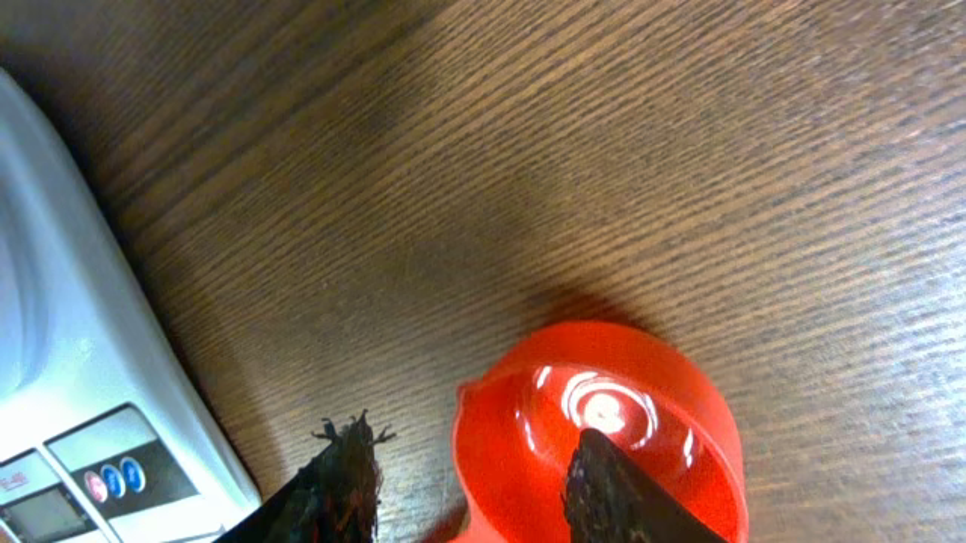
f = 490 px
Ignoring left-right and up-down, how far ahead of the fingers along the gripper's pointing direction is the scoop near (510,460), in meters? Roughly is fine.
0.02 metres

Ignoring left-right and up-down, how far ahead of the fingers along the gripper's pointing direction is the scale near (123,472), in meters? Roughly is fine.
0.06 metres

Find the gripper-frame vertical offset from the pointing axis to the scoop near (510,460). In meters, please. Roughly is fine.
Down by 0.02 metres

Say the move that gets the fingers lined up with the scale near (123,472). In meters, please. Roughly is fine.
Left by 0.13 metres and down by 0.07 metres

